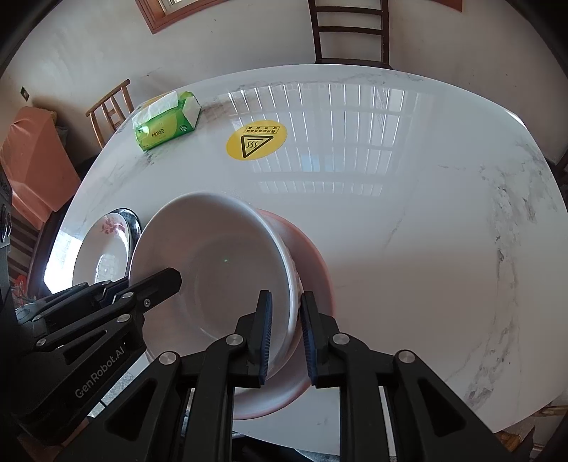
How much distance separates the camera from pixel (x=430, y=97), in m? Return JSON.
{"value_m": 0.305}
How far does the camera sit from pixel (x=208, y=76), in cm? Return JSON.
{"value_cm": 91.9}
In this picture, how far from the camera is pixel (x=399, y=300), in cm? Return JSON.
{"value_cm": 18.6}
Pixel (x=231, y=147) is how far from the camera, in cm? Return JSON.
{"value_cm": 31.8}
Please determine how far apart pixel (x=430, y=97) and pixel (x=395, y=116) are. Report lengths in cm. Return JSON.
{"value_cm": 15.1}
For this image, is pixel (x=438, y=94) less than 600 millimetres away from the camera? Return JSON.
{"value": true}
